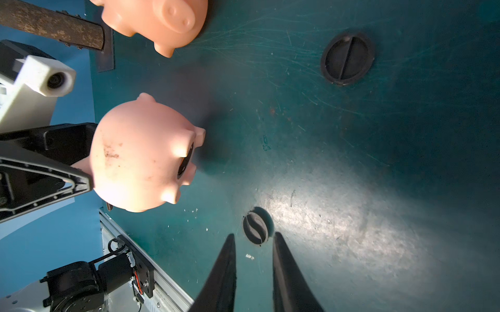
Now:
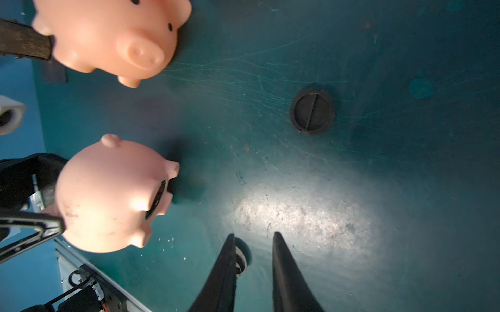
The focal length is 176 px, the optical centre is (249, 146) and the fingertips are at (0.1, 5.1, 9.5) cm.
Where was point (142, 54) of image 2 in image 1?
[175, 14]
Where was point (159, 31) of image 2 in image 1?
out of view
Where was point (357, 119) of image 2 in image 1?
[403, 61]
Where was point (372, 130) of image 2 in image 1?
[423, 72]
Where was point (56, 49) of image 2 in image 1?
[104, 12]
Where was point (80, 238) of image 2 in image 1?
[117, 181]
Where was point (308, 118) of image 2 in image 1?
[342, 67]
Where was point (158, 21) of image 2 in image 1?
out of view
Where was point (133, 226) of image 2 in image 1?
[169, 175]
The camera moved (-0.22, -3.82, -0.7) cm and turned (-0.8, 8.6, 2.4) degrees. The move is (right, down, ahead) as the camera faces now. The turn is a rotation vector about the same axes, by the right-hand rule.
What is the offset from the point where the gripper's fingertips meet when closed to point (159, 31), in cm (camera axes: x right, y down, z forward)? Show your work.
Match in image 1: out of view, so can't triangulate
Depth ≈ 17.0 cm
Right of the camera ≈ -8.8 cm
Down from the camera ≈ -10.3 cm
From the fingertips = (right, down, depth) - fingertips = (-8.8, -10.3, 17.0) - (0.1, 5.1, 9.5) = (-8.9, -15.4, 7.5) cm
Would the fingertips close on that exact spot? no
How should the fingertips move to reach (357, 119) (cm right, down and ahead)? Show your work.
Match in image 1: (403, 61)
Lens distortion: small
Without the rotation = (403, 61) rotated by (0.8, -8.6, -2.4) degrees = (359, 62)
Parallax in y = 62 - 119 = -57 px
Pixels from centre = 62 - 146 = -84 px
Depth = (focal length × move down - pixels from centre × move ahead) / parallax = (176 × (-3.82) - (-84) × (-0.7)) / (-57) = (-672.32 - 58.8) / (-57) = -731.12 / (-57) = 12.8 cm
Right of the camera ≈ 7.8 cm
Down from the camera ≈ -1.8 cm
From the fingertips = (right, down, depth) - fingertips = (7.8, -1.8, 12.8) - (0.1, 5.1, 9.5) = (7.7, -6.9, 3.3) cm
Would the fingertips close on that exact spot? no
